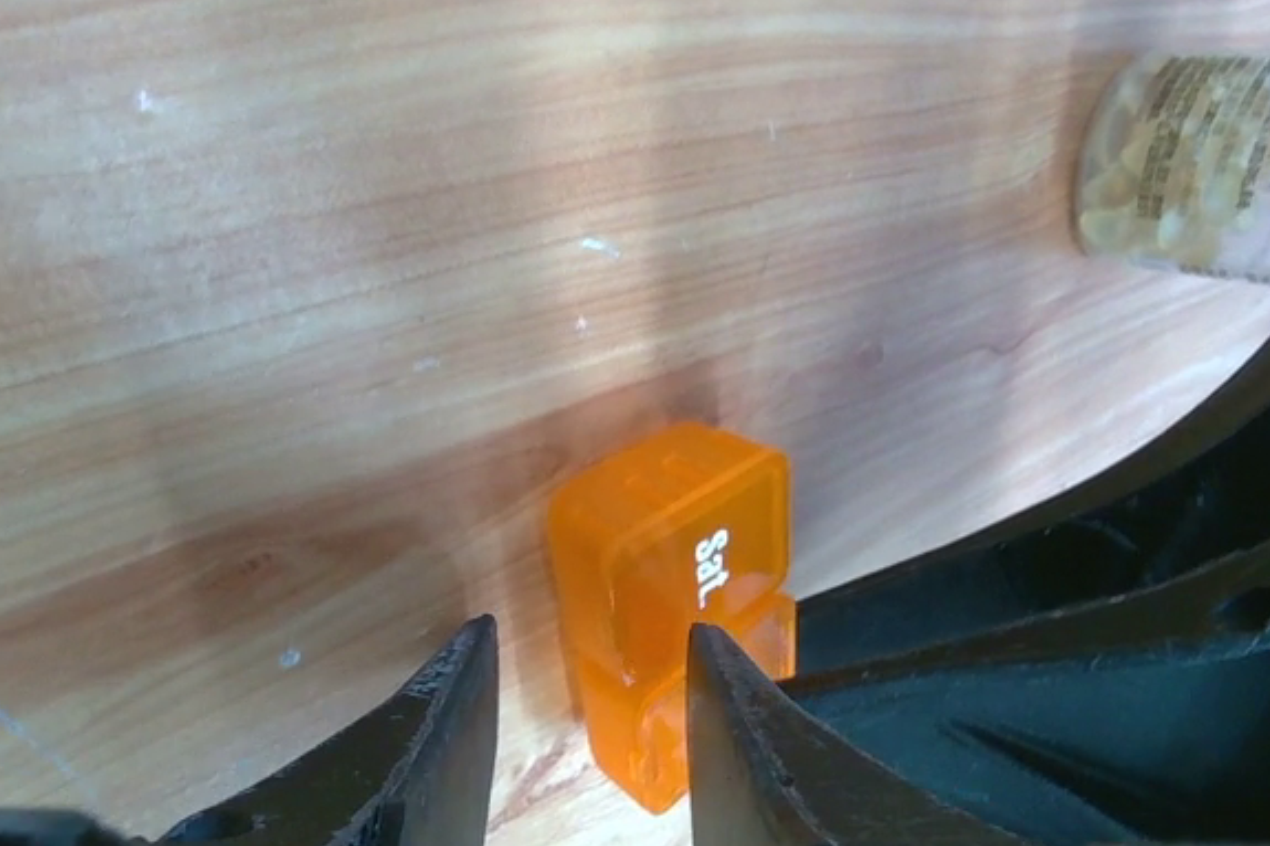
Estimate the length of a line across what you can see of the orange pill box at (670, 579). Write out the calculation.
Physical size ≈ 6.2 cm
Edges: (666, 429), (678, 798)
Size in the image = √((678 - 666)² + (798 - 429)²) = 369 px
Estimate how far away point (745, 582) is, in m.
0.157
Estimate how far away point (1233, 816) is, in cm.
13.8
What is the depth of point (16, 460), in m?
0.102
